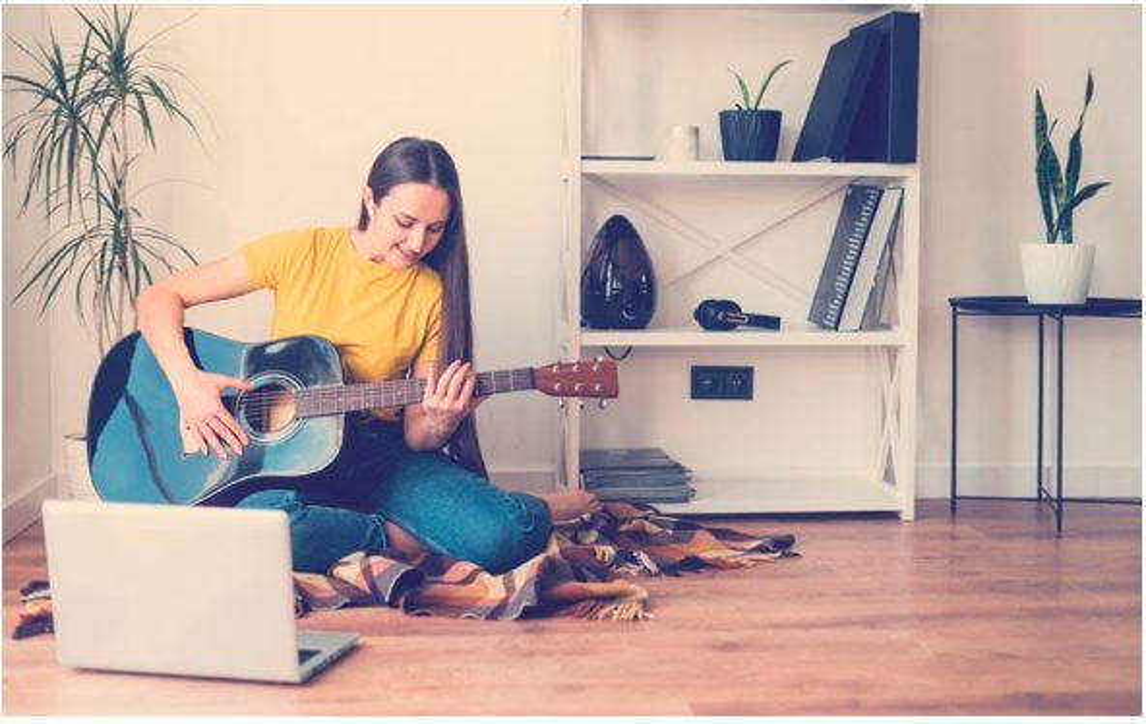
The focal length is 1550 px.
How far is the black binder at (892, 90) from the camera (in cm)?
316.2
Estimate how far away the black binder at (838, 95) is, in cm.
320.3
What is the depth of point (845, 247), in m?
3.37
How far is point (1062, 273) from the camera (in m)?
3.26
